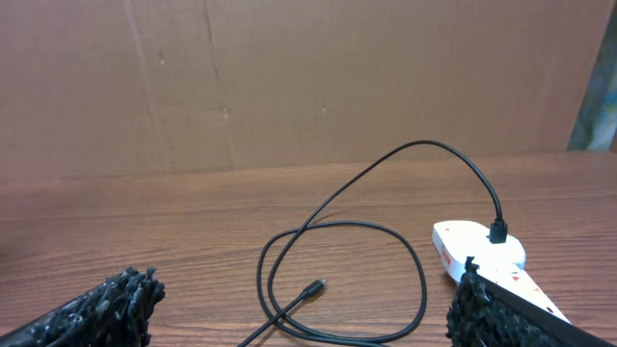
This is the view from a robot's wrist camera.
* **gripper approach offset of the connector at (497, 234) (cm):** 16
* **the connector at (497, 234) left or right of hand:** right
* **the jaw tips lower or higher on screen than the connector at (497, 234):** lower
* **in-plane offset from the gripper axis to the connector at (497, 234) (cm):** 18 to the right / 10 down
